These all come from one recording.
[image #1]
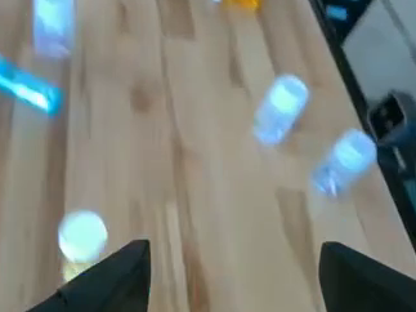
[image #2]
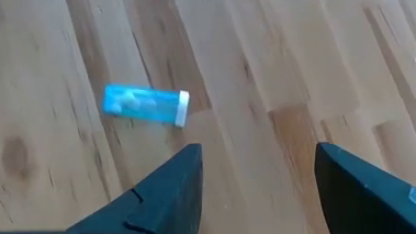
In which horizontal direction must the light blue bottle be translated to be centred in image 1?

right

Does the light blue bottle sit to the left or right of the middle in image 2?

left

